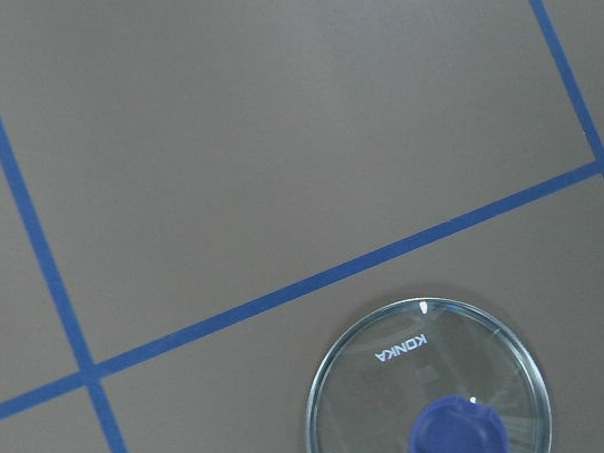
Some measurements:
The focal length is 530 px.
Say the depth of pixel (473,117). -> That's 15.4 inches.
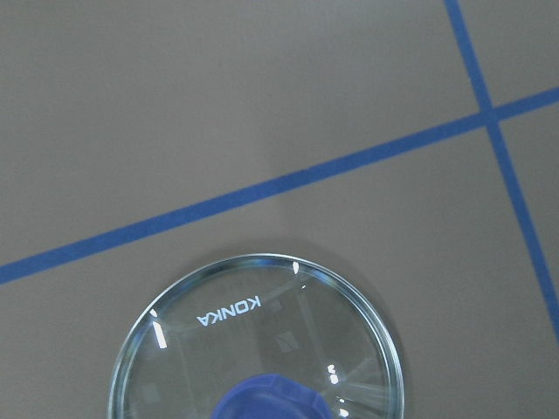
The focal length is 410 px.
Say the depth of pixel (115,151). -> That's 9.6 inches.
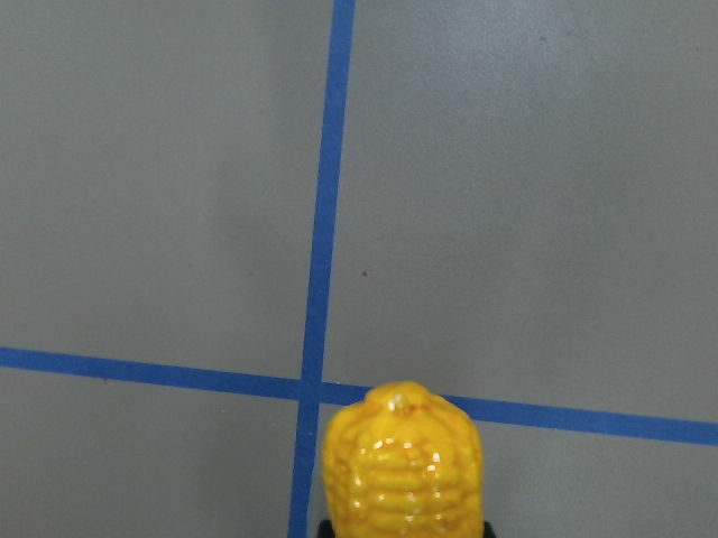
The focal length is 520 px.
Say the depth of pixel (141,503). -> That's 10.0 inches.
